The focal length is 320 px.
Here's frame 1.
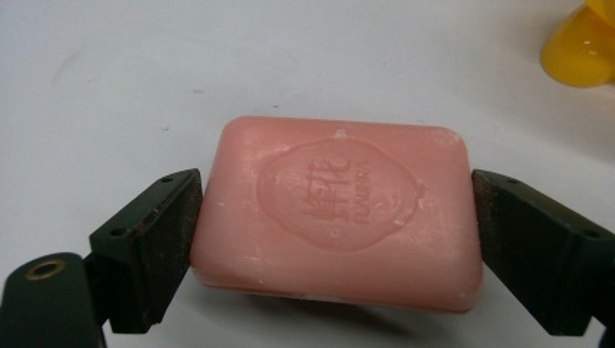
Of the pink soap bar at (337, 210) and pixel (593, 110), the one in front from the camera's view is the pink soap bar at (337, 210).
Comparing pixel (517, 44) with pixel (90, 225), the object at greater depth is pixel (517, 44).
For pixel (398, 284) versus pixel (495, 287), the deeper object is pixel (495, 287).
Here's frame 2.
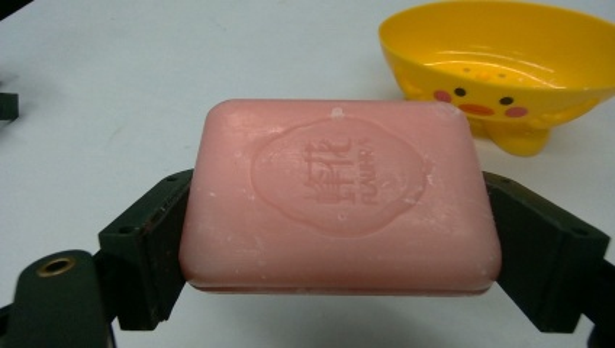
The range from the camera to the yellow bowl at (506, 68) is 7.5 inches.
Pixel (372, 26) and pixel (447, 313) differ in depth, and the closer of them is pixel (447, 313).
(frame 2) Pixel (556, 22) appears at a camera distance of 6.8 inches.
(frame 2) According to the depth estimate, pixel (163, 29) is 13.3 inches from the camera.
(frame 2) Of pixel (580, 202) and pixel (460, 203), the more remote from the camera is pixel (580, 202).
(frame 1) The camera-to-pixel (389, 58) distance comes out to 5.6 inches.
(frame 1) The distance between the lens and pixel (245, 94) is 5.4 inches.
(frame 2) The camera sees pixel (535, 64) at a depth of 7.2 inches.
